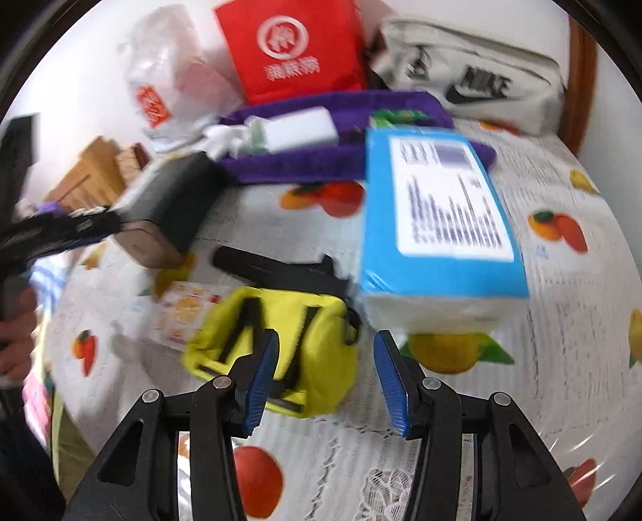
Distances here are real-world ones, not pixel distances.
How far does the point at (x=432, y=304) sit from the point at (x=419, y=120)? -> The 3D distance between the point at (x=419, y=120) and the point at (x=432, y=304) comes to 230 millimeters.
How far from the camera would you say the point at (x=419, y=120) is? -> The camera sees the point at (x=419, y=120) at a depth of 227 millimeters.
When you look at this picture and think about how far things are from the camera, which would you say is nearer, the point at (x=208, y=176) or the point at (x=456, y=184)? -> Weighing the point at (x=208, y=176) against the point at (x=456, y=184) for camera distance, the nearer is the point at (x=456, y=184).
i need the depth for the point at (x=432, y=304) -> In camera coordinates, the point at (x=432, y=304) has a depth of 106 millimeters.
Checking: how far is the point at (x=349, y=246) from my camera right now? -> The camera sees the point at (x=349, y=246) at a depth of 193 millimeters.
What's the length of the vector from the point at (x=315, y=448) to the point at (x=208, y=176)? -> distance from the point at (x=315, y=448) to the point at (x=208, y=176) is roughly 271 millimeters
